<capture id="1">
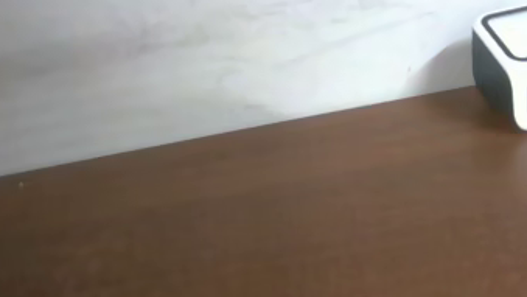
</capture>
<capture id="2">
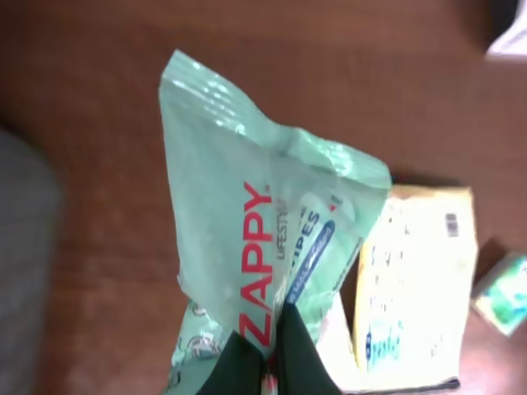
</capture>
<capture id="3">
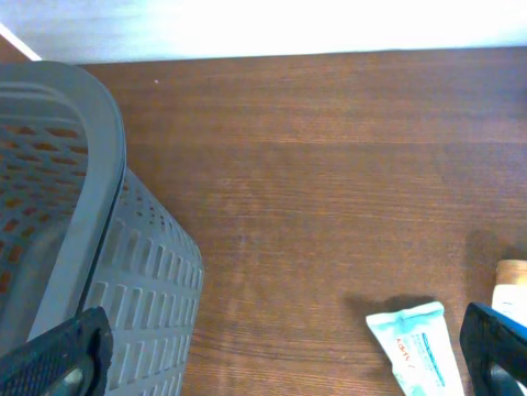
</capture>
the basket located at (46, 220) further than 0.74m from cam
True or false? False
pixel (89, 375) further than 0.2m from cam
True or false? False
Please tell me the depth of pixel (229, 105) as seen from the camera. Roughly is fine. ~0.53m
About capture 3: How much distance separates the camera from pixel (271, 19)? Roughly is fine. ~0.49m
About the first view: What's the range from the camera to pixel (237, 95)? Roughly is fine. ~0.63m
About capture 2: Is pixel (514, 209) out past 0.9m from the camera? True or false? False
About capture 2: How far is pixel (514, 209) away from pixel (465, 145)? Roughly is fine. ~0.09m
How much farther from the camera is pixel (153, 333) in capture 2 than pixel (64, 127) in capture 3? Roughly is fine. 0.12m
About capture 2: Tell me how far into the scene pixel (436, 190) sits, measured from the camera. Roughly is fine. ~0.37m
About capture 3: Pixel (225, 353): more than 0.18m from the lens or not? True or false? True
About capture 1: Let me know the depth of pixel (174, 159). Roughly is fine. ~0.61m
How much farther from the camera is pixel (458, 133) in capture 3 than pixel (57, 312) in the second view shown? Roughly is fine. 0.08m
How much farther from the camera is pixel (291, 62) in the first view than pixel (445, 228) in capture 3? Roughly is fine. 0.21m
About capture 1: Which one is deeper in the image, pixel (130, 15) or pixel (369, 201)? Pixel (130, 15)
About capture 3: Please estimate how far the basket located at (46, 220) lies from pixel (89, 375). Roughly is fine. ~0.46m
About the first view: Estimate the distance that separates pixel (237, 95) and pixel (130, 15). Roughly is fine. ~0.15m
